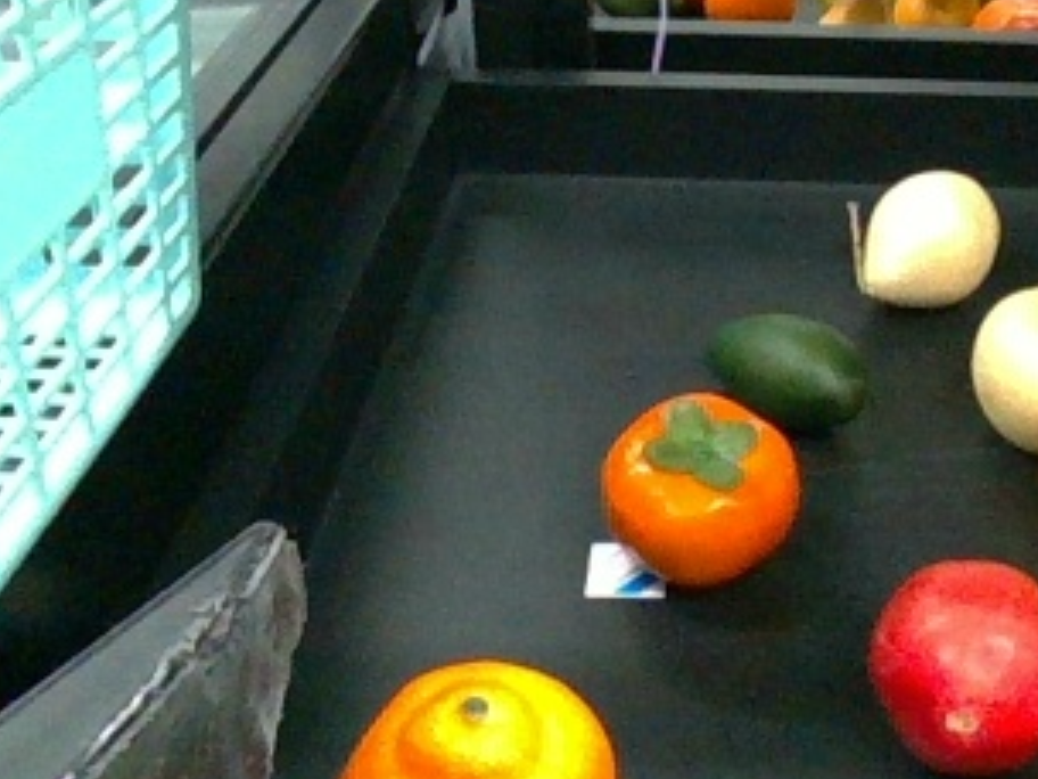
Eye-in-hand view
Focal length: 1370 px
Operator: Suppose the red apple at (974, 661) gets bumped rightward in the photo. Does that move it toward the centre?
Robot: no
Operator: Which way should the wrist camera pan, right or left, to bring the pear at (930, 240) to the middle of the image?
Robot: right
